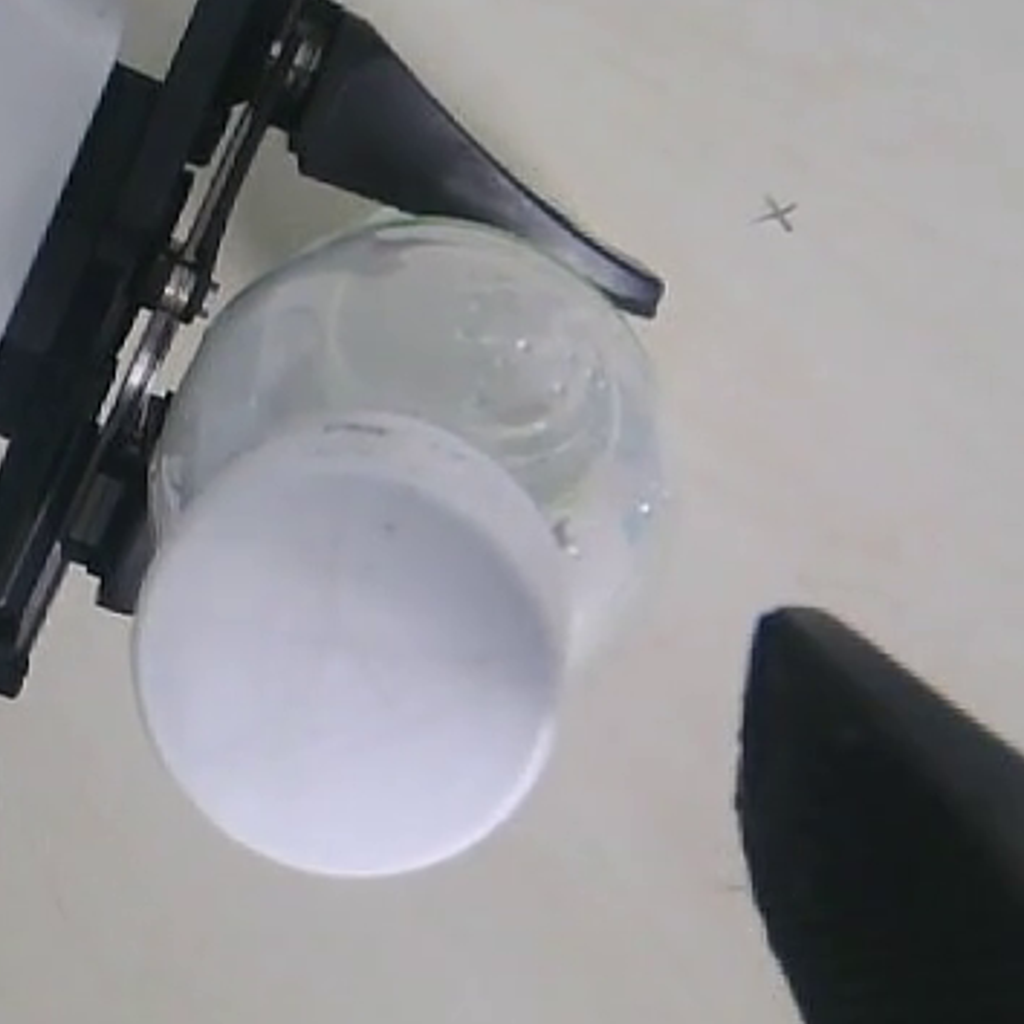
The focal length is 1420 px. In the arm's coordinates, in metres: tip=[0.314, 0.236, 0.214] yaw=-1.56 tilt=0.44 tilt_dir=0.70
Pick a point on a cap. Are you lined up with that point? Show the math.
Cap: pixel (345, 681)
Spot straight below the gripper: (387, 700)
Gap right in the image: about -0.004 m
Gap up in the image: about 0.001 m
Image right, in the arm's axes = (cos(yaw), sin(yaw)) = (cos(-1.56), sin(-1.56)) = (0.011, -1.000)
Image up, in the arm's axes = (-sin(yaw), cos(yaw)) = (1.000, 0.011)
Move = gap right * image right + gap up * image up = -0.004 * (0.011, -1.000) + 0.001 * (1.000, 0.011) = (0.001, 0.004) m
Goal = tip + move = (0.314, 0.236) + (0.001, 0.004) = (0.315, 0.240) m
Distance to move = sqrt(0.001^2 + 0.004^2) = 0.004 m
Lined up (within 0.02 m)? 0.004 < 0.02, so yes
